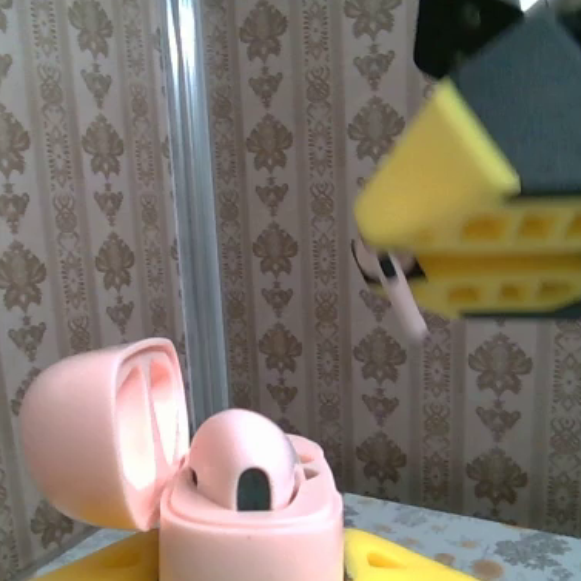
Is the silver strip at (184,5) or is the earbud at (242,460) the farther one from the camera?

The silver strip.

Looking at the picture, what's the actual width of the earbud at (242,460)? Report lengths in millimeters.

13 millimeters.

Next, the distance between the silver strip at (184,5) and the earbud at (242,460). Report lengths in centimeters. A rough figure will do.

84 centimeters.

